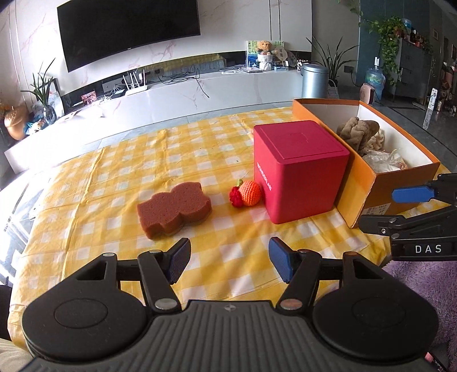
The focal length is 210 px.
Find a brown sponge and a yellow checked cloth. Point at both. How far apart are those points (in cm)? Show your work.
Brown sponge: at (165, 212), depth ≈ 32.0 cm
Yellow checked cloth: at (88, 217), depth ≈ 36.1 cm
Difference across the image ≈ 18.8 cm
Depth difference = 36.1 - 32.0 = 4.1 cm
Straight-line distance = √(difference across the image² + depth difference²) = √(18.8² + 4.1²) = 19.2 cm
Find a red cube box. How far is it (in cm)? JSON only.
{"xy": [300, 163], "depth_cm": 25.7}
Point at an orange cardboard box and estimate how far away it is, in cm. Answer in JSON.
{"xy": [365, 191], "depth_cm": 25.7}
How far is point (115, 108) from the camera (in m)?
1.472
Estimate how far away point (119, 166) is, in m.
0.487
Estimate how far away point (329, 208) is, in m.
0.335
